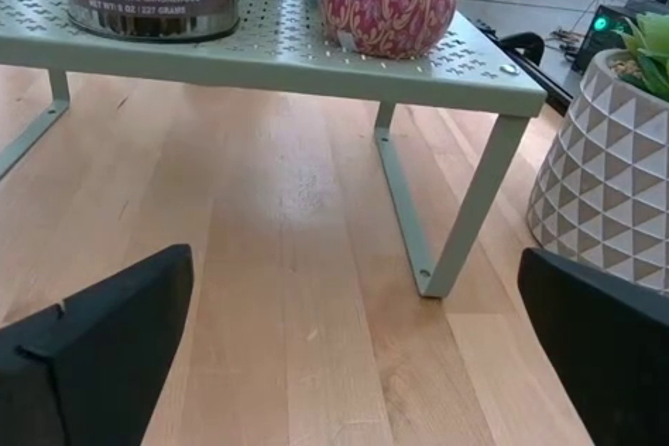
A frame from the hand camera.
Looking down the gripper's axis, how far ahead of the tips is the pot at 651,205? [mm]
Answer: Roughly 142 mm.
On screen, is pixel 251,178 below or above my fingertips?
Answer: In the shot, pixel 251,178 is above the fingertips.
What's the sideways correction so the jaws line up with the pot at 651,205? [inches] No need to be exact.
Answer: Should be 7 in right.
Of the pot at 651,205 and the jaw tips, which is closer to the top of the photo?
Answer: The pot at 651,205 is nearer the top of the photo than the jaw tips.
